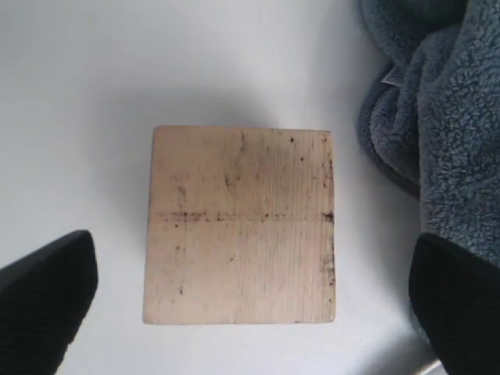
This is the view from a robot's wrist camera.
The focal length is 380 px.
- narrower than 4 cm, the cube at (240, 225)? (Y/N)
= N
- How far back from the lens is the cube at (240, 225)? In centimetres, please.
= 15.7
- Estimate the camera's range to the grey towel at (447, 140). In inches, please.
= 6.8
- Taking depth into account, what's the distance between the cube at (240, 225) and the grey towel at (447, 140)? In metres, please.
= 0.099
